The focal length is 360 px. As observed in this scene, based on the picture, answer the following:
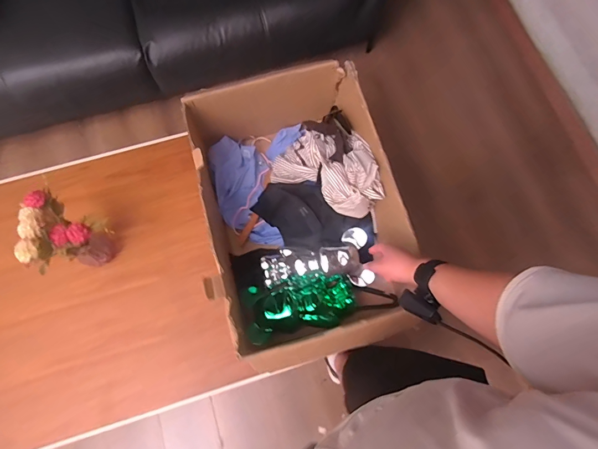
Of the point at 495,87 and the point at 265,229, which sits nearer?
the point at 265,229

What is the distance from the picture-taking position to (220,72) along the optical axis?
1645 mm

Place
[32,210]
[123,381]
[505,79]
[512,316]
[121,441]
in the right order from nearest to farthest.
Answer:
[512,316] → [32,210] → [123,381] → [121,441] → [505,79]

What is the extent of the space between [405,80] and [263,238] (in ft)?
4.189

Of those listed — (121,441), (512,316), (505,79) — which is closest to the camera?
(512,316)

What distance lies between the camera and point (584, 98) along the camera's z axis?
1397mm

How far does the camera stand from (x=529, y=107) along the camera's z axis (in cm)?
170.3

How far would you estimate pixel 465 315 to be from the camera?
1.670 ft

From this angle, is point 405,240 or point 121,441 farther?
point 121,441

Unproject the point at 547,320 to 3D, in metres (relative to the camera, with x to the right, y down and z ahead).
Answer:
(0.256, 0.098, 0.370)

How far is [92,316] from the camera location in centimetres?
96.7

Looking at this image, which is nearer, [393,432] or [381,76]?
[393,432]

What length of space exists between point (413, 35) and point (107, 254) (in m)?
1.721

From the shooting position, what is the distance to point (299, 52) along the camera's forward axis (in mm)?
1745

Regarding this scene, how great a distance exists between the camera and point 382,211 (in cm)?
88.8

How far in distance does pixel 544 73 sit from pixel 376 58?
2.553 ft

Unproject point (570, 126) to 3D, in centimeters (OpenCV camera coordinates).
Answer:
(123.1, -44.7, 163.2)

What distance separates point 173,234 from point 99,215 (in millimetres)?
207

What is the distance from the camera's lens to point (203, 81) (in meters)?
1.694

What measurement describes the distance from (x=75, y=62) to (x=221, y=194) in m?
0.822

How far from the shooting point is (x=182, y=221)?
1040 millimetres

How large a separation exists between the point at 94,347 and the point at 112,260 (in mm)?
230

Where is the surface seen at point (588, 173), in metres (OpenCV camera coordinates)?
(1.282, -0.227, 1.591)
